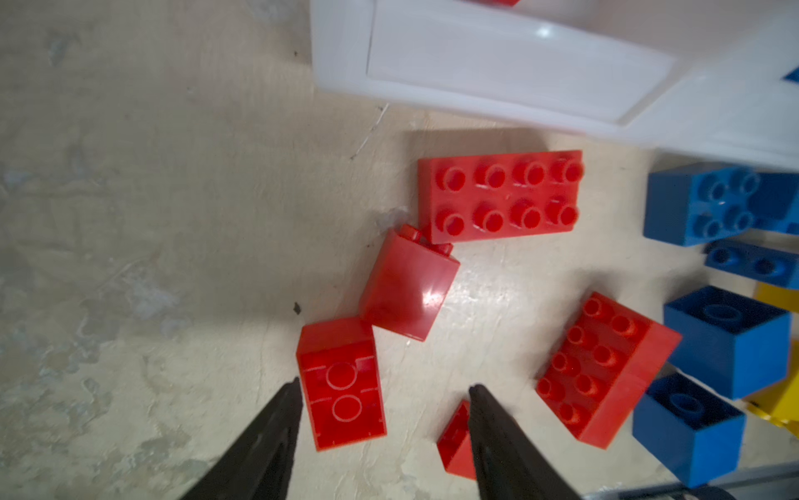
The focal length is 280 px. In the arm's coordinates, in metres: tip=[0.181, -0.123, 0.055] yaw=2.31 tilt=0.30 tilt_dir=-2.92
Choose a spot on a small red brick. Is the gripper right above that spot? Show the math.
Small red brick: pixel (341, 390)
Spot straight below the gripper: (374, 359)
Error right in the image ≈ -0.014 m
Error up in the image ≈ -0.013 m
Image right, in the arm's axes = (cos(yaw), sin(yaw)) = (cos(2.31), sin(2.31)) = (-0.674, 0.739)
Image up, in the arm's axes = (-sin(yaw), cos(yaw)) = (-0.739, -0.674)
Move = error right × image right + error up × image up = -0.014 × (-0.674, 0.739) + (-0.013) × (-0.739, -0.674) = (0.019, -0.002) m
New position = tip + move = (0.181, -0.123) + (0.019, -0.002) = (0.200, -0.125) m
Length of the move = √(0.019² + (-0.002)²) = 0.019 m
Lined up (within 0.02 m)? 0.019 < 0.02, so yes
